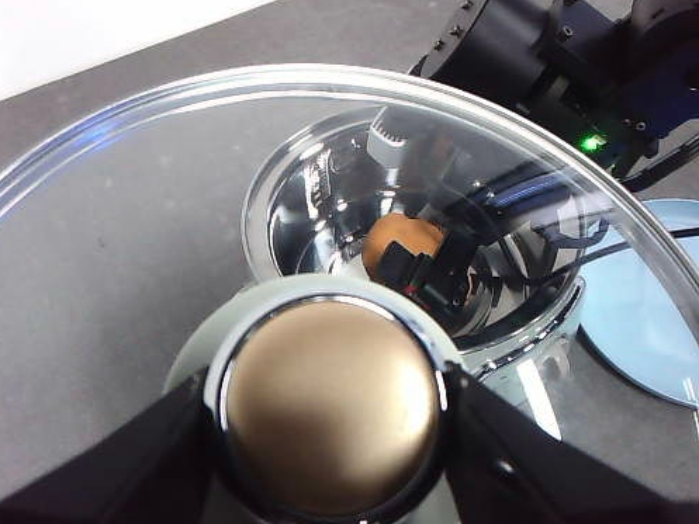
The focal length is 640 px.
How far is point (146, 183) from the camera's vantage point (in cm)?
62.1

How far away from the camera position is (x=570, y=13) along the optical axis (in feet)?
1.05

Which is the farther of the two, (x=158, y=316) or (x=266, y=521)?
(x=158, y=316)

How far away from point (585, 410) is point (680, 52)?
29.1 cm

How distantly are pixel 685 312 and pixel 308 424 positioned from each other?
0.12 meters

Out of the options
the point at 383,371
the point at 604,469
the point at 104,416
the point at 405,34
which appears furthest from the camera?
the point at 405,34

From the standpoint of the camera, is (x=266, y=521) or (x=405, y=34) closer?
(x=266, y=521)

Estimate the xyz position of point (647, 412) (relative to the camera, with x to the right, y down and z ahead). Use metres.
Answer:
(0.222, 0.112, 0.488)

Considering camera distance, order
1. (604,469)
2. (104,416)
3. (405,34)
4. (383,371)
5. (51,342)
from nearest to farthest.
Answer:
(604,469) → (383,371) → (104,416) → (51,342) → (405,34)

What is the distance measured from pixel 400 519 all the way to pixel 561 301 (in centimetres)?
33.4

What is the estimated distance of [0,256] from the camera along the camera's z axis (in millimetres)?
593

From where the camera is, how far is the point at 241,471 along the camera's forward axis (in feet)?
0.35

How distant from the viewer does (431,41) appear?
787 mm

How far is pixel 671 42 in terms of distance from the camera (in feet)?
0.95

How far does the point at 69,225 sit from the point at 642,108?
501 millimetres

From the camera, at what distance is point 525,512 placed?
0.09 meters

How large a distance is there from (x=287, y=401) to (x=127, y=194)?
0.56 meters

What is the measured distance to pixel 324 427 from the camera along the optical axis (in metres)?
0.11

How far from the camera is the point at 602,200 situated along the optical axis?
7.75 inches

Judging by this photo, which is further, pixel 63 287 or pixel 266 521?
pixel 63 287

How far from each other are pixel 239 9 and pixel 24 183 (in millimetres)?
755

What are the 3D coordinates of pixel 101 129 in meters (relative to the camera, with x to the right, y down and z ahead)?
(-0.073, -0.039, 0.185)

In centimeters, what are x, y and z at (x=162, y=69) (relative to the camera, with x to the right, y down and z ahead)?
(-23.6, -24.3, 79.8)
